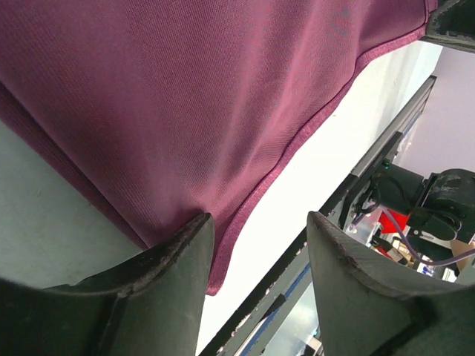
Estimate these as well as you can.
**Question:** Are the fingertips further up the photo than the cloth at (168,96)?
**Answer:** no

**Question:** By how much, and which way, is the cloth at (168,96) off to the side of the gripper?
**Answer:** 2.7 cm left

